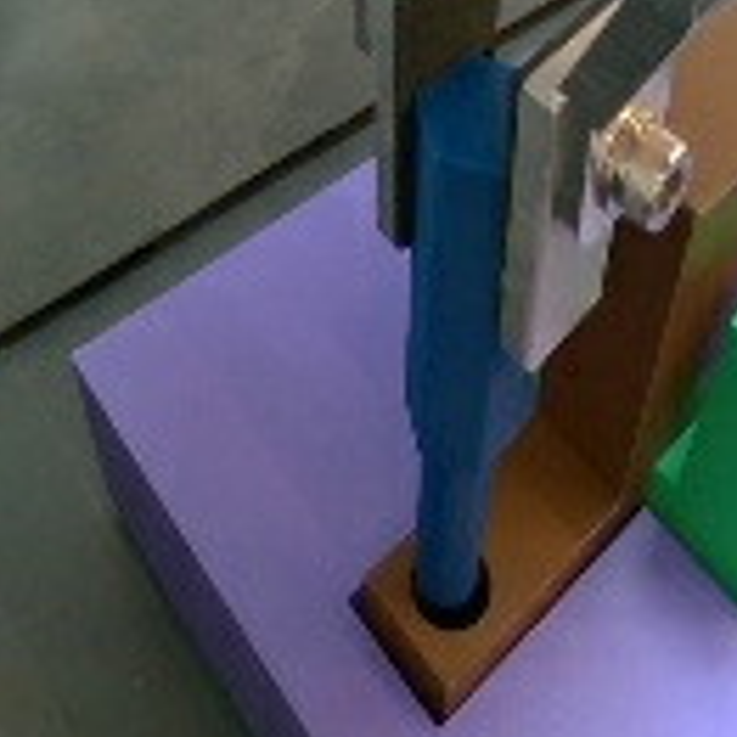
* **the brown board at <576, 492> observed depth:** 21.8 cm
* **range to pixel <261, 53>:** 37.5 cm
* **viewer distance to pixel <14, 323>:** 33.9 cm
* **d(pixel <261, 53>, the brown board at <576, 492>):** 22.1 cm
